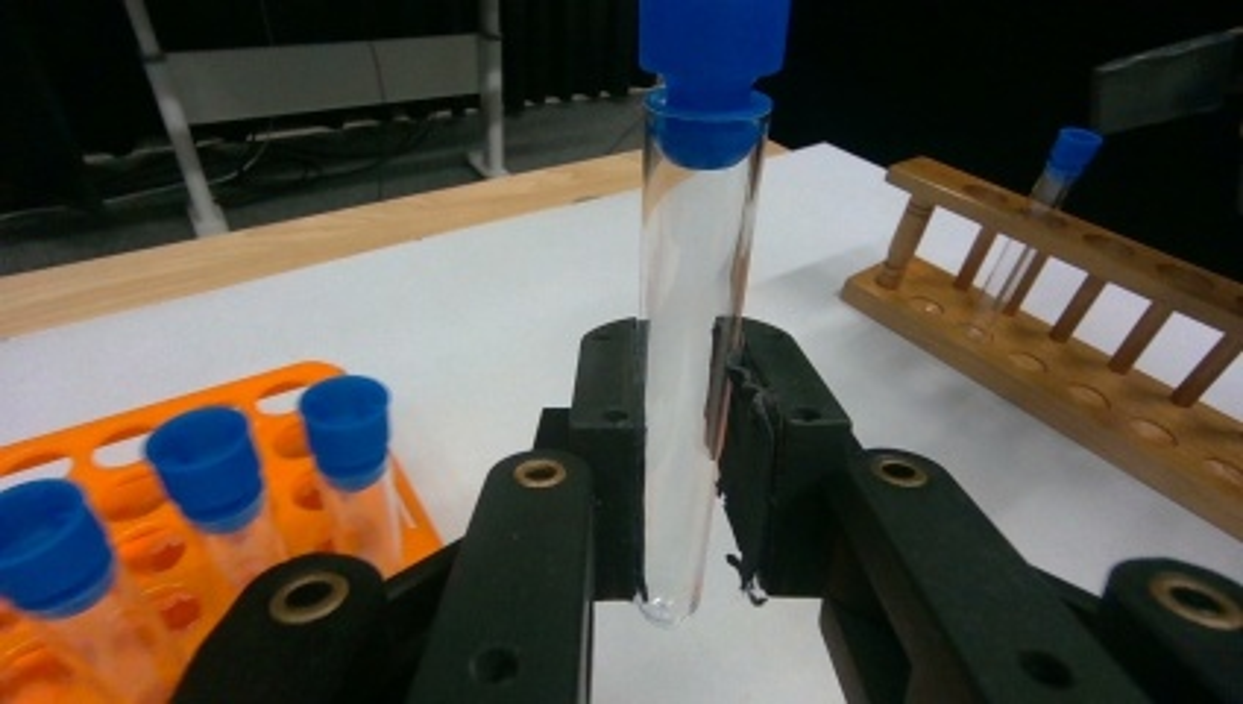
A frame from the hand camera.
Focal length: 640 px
<question>If the lens is focused on the blue-capped test tube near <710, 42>, should I tell the photographer to turn the focus farther or nearer to sharpen the blue screw cap near <344, 403>?</question>
<answer>farther</answer>
<question>Rebuilding this photo as paper cutout layers, should the blue-capped test tube be placed in front of the blue screw cap near <344, 403>?</question>
<answer>yes</answer>
<question>Counting items across the picture from one side, which side, left or right, should you count from for the blue-capped test tube to be counted before the blue screw cap near <344, 403>?</question>
<answer>right</answer>
<question>Which side should I shove the blue screw cap near <344, 403> from, left or right, so it slides out of the frame across the more distant side edge?</question>
<answer>left</answer>
<question>If the camera pans steadily, which direction, left or right, makes the wooden peg rack near <1141, 420> drop out of view soonest?</question>
<answer>left</answer>
<question>After applying np.flipud to the image, which would appear lower, the blue screw cap near <344, 403> or the blue-capped test tube?</question>
<answer>the blue-capped test tube</answer>
